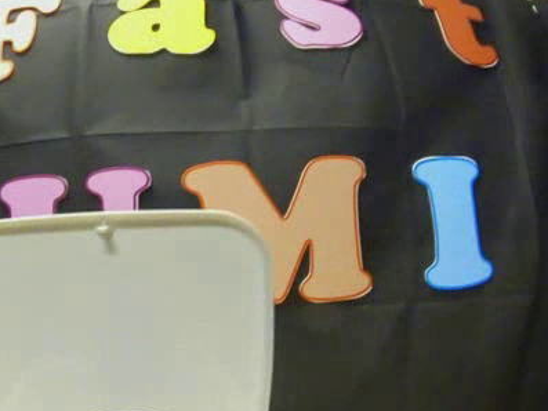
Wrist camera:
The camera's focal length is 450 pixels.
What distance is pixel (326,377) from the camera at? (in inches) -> Estimated at 29.9 inches.
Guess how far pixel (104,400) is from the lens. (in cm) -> Maybe 21.8 centimeters.
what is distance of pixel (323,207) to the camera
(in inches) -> Estimated at 31.7 inches.
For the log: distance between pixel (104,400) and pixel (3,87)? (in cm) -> Looks like 81.6 centimeters.
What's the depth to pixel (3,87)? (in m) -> About 0.752 meters from the camera.
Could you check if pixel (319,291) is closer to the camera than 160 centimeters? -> Yes
